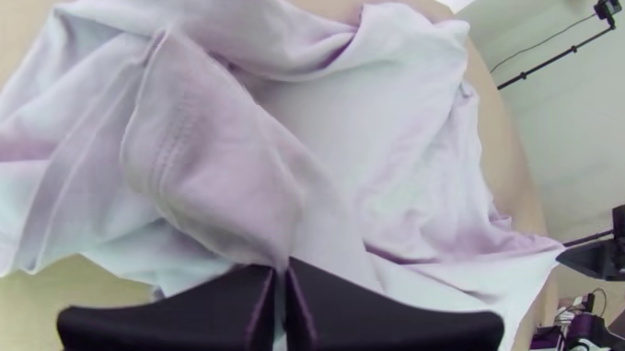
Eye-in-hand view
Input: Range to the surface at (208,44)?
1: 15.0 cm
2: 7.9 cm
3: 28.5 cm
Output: 1
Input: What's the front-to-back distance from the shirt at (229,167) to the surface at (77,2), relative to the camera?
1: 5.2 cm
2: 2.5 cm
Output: 2
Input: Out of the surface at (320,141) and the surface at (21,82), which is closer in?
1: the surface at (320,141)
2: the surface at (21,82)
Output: 2
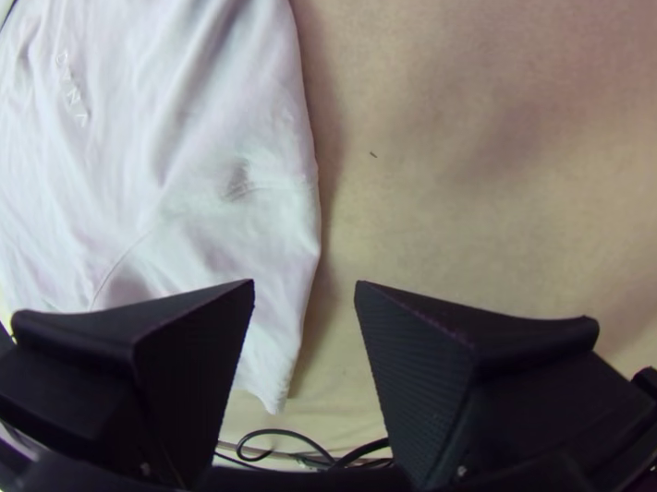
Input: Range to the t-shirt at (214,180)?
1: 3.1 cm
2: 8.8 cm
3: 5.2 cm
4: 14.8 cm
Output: 4
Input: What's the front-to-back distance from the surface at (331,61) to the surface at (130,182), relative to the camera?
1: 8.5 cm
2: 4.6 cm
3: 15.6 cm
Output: 2
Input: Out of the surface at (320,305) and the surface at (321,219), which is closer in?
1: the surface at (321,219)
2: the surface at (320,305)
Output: 1
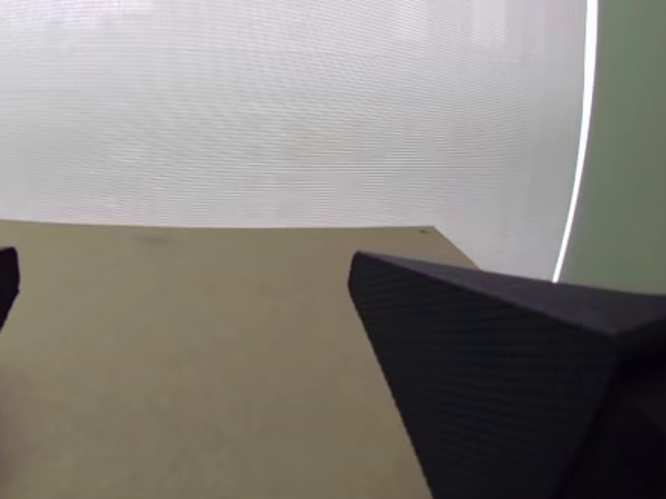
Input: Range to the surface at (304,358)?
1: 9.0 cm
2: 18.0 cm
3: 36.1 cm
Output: 3
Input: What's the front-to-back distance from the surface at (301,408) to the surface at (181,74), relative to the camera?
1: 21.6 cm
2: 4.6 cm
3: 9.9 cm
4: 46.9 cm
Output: 1
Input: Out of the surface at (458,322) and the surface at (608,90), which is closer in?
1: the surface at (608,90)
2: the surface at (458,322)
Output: 2
